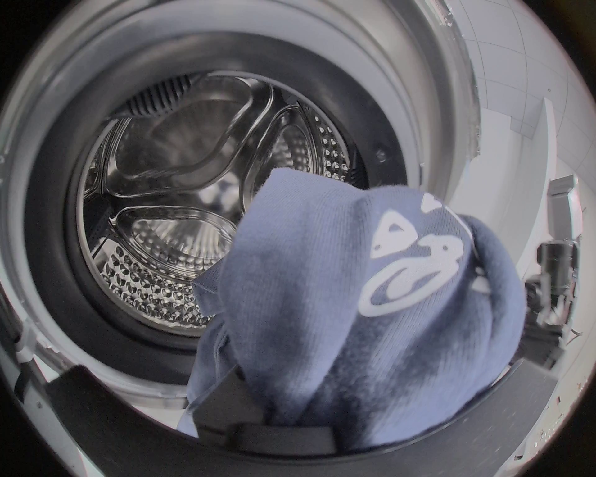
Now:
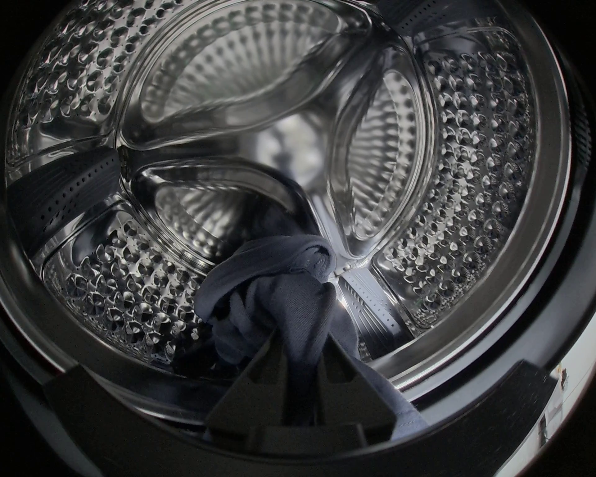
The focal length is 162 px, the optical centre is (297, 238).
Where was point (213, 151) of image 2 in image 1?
[171, 198]
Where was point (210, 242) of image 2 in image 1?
[173, 253]
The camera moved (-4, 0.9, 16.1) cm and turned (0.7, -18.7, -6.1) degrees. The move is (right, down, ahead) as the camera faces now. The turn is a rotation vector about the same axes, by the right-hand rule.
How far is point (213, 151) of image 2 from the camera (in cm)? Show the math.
In image 1: (171, 198)
Lens distortion: too large to triangulate
Depth by eye ≈ 16.6 cm
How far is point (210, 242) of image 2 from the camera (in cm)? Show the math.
In image 1: (173, 253)
Lens distortion: too large to triangulate
Depth by eye ≈ 23.6 cm
